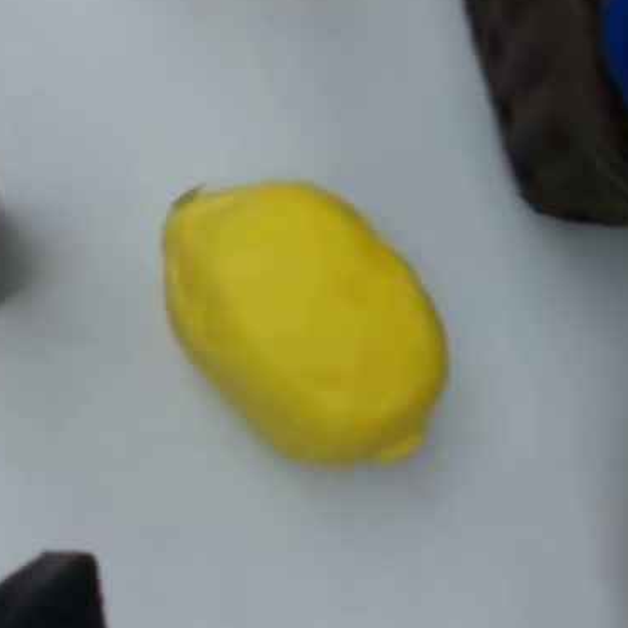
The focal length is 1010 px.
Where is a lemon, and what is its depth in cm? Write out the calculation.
Position in the image: (306, 319)
Edges: (183, 197), (422, 436)
Apparent size = sqrt((422 - 183)^2 + (436 - 197)^2) = 338 px
Physical size: about 9.0 cm
Depth = focal length * physical size / apparent size = 1010 * 9.0 / 338 = 26.9 cm
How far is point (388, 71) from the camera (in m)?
0.34
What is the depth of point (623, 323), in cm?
36.2
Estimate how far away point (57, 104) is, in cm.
29.1
